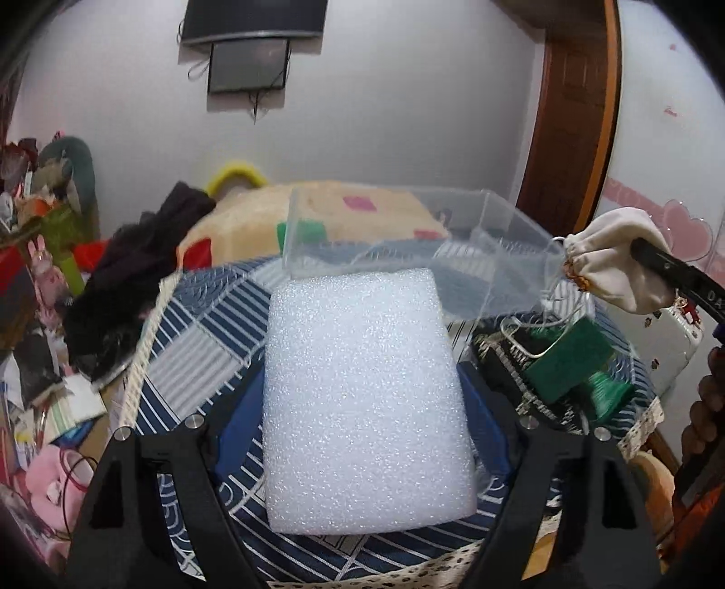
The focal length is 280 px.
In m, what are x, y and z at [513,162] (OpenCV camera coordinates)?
(1.243, -1.077, 1.881)

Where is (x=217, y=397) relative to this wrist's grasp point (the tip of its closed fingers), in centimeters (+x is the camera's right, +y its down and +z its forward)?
(-10.8, 4.3, 4.6)

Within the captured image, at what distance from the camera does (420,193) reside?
1.043ft

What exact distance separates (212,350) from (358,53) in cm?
162.1

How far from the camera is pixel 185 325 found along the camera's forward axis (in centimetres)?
22.2

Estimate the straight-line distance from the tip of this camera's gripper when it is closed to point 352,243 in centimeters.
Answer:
22.7

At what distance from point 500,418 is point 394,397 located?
0.04 metres

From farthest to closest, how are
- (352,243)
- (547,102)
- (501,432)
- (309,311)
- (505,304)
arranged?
1. (547,102)
2. (352,243)
3. (505,304)
4. (309,311)
5. (501,432)

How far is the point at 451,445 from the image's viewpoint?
0.09 meters

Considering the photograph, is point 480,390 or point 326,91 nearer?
point 480,390

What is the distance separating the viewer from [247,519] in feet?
0.37

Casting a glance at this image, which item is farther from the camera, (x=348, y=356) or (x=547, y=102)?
(x=547, y=102)

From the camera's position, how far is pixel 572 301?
0.27m

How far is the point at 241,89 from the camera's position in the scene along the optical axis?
99.1 cm

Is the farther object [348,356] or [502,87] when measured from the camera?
[502,87]

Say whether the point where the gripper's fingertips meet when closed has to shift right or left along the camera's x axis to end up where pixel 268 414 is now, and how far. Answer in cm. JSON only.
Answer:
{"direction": "left", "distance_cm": 3.6}

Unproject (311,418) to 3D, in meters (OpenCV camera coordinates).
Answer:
(-0.019, 0.046, 0.094)

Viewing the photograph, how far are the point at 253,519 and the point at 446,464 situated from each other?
0.397ft

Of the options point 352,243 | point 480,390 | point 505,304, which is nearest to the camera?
point 480,390

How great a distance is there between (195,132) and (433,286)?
5.024 feet

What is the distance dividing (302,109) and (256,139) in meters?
0.29

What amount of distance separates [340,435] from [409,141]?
177.1 cm

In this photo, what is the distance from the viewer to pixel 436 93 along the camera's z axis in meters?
1.38

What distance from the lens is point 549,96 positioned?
4.524ft

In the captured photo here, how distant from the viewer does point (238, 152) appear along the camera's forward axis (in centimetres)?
123.2

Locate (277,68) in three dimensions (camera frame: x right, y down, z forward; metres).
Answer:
(-0.419, -1.092, 0.980)

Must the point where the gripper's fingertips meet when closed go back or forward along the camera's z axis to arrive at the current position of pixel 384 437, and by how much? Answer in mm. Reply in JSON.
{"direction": "back", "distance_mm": 41}
